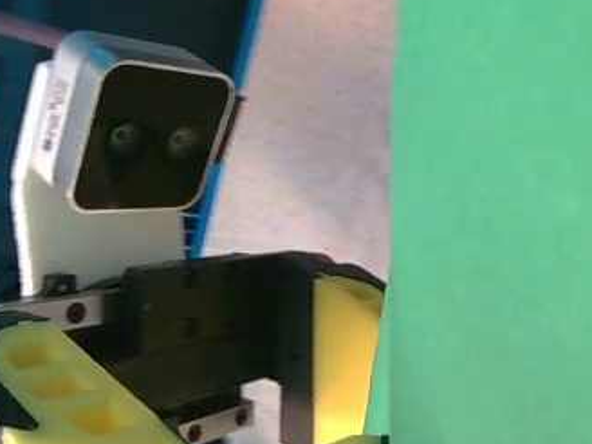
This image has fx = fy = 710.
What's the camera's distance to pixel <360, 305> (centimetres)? 21.4
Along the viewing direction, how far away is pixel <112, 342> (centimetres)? 21.5
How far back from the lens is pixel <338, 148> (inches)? 17.7
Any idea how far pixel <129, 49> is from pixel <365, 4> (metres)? 0.279
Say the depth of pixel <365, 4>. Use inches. 17.2
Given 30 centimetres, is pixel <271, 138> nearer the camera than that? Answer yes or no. No
